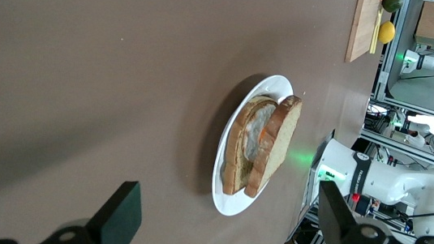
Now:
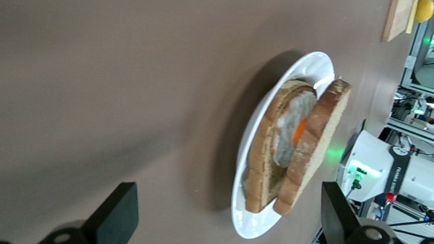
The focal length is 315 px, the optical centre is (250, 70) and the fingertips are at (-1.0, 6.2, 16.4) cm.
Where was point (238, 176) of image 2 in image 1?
[217, 168]
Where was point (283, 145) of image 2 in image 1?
[251, 144]
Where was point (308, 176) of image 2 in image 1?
[271, 168]
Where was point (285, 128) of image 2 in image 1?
[252, 131]
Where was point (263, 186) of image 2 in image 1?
[236, 175]
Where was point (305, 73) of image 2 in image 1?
[268, 90]
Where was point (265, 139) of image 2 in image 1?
[237, 139]
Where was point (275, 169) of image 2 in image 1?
[245, 163]
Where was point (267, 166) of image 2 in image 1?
[239, 160]
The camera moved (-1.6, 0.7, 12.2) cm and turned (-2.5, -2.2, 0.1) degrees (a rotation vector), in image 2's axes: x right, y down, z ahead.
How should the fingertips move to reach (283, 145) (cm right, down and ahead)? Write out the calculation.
Same point in image 1: (251, 144)
Lens distortion: small
With the camera's turn undone = (251, 144) rotated by (2.5, 2.2, -0.1) degrees = (263, 130)
Shift in x = 263 - 283 = -20 px
Pixels from centre = 263 - 250 = 13 px
Depth = (focal length * move right - pixels from centre * move ahead) / shift = (315 * (-1.6) - 13 * 12.2) / (-20) = (-504 - 158.6) / (-20) = -662.6 / (-20) = 33.1 cm
Right of the camera = (x - centre x) * depth / focal length = (283 - 250) * 33.1 / 315 = 3.5 cm
Down from the camera = (y - centre y) * depth / focal length = (145 - 70) * 33.1 / 315 = 7.9 cm
Offset = (right, down, depth) - fingertips = (3.5, 7.9, 33.1) - (-1.0, 6.2, 16.4) = (4.5, 1.7, 16.7) cm
Is that point where the fingertips would close? no
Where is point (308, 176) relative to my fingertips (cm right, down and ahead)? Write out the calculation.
Same point in image 1: (271, 168)
Lens distortion: small
With the camera's turn undone = (271, 168) rotated by (2.5, 2.2, -0.1) degrees = (283, 153)
Shift in x = 283 - 308 = -25 px
Pixels from centre = 283 - 250 = 33 px
Depth = (focal length * move right - pixels from centre * move ahead) / shift = (315 * (-1.6) - 33 * 12.2) / (-25) = (-504 - 402.6) / (-25) = -906.6 / (-25) = 36.3 cm
Right of the camera = (x - centre x) * depth / focal length = (308 - 250) * 36.3 / 315 = 6.7 cm
Down from the camera = (y - centre y) * depth / focal length = (176 - 70) * 36.3 / 315 = 12.2 cm
Offset = (right, down, depth) - fingertips = (6.7, 12.2, 36.3) - (-1.0, 6.2, 16.4) = (7.7, 6.0, 19.9) cm
Is that point where the fingertips would close? no
